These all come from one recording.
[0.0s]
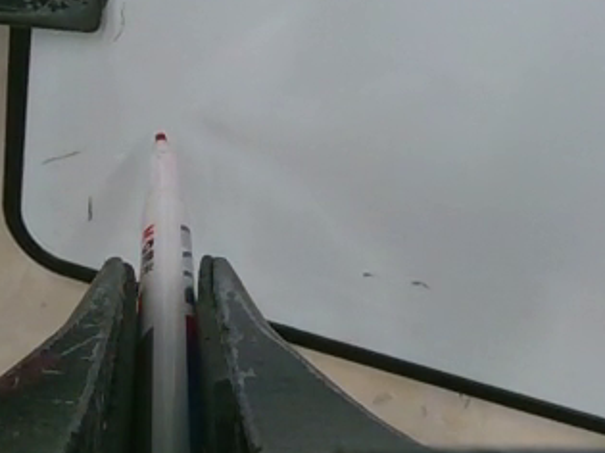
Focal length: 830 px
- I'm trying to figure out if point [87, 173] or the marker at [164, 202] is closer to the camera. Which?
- The marker at [164, 202]
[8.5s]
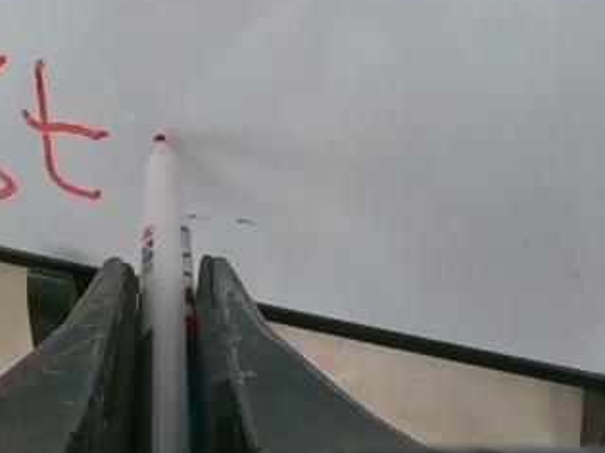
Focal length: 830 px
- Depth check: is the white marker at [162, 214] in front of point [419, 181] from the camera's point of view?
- Yes
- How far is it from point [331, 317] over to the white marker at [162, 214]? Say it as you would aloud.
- Seventy-nine millimetres
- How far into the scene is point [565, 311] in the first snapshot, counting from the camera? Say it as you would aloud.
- Two hundred twenty-nine millimetres
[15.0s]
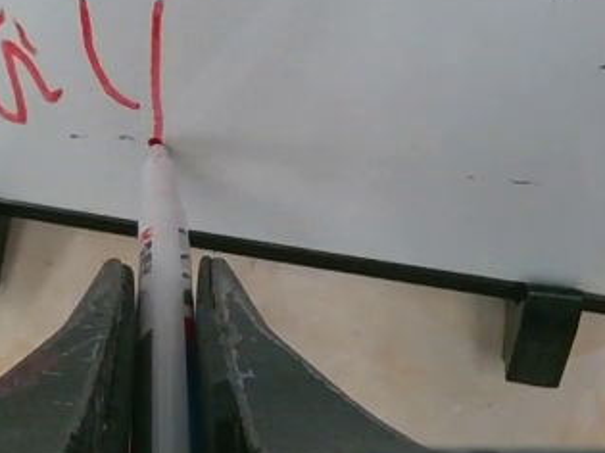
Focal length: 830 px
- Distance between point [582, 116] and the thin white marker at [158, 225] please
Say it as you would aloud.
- Eighty-nine millimetres
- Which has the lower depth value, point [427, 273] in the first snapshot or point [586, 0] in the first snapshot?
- Point [586, 0] in the first snapshot
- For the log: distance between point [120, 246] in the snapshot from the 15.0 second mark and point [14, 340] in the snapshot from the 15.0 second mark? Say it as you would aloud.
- Forty-one millimetres
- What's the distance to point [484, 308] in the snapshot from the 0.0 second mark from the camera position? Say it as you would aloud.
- Two hundred thirty-two millimetres
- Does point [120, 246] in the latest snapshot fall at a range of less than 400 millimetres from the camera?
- Yes
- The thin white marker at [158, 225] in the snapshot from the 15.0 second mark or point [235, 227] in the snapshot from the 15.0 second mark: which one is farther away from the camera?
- Point [235, 227] in the snapshot from the 15.0 second mark
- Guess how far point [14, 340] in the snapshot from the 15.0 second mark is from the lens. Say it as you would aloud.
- Two hundred thirty-eight millimetres
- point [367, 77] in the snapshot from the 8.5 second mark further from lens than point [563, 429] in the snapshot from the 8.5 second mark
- No
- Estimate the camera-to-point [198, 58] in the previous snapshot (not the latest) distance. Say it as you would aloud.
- One hundred ninety millimetres
